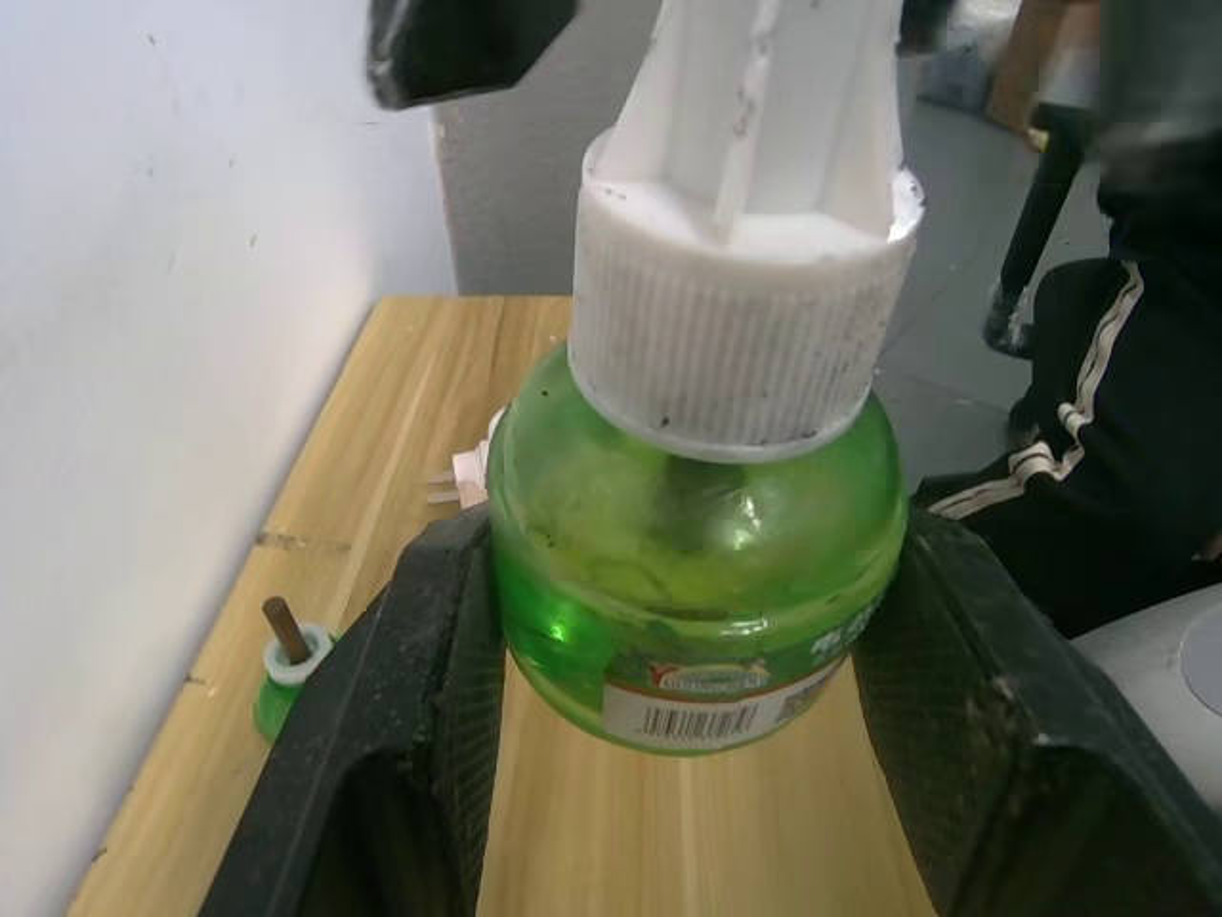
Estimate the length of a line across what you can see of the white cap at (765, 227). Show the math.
Physical size ~ 2.4 cm
Opposite edges: (579, 216), (913, 237)
Size in the image = sqrt((913 - 579)**2 + (237 - 216)**2) = 335 px
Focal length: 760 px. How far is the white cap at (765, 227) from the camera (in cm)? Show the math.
Distance = focal length * physical size / size in the image = 760 * 2.4 / 335 = 5.4 cm
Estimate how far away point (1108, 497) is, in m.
0.53
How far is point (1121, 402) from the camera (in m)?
0.52
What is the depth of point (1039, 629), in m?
0.06
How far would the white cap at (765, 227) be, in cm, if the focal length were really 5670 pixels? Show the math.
Distance = focal length * physical size / size in the image = 5670 * 2.4 / 335 = 40.6 cm
